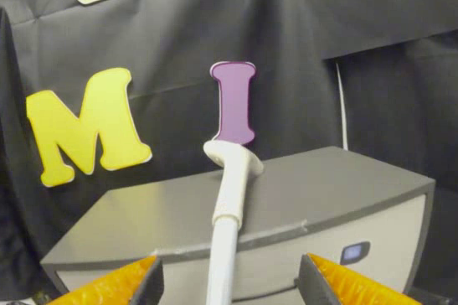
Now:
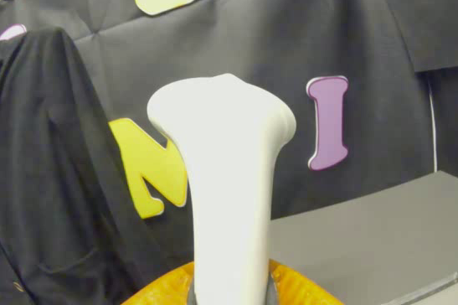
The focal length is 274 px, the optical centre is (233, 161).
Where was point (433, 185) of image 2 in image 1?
[320, 155]
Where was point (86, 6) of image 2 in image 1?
out of view
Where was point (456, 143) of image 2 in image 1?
[364, 127]
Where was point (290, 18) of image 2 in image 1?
[205, 10]
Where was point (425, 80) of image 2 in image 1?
[334, 68]
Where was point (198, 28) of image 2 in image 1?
[121, 16]
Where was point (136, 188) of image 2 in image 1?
[48, 153]
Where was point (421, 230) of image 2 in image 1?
[287, 184]
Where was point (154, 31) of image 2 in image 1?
[84, 18]
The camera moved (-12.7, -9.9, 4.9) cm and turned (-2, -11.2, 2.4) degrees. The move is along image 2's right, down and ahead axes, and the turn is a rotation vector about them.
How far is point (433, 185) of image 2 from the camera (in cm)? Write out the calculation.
Same point in image 1: (320, 155)
Lens distortion: too large to triangulate
Depth by eye ~ 46.0 cm
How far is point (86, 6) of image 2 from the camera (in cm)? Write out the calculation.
Same point in image 1: out of view, so can't triangulate
Depth by eye ~ 60.8 cm
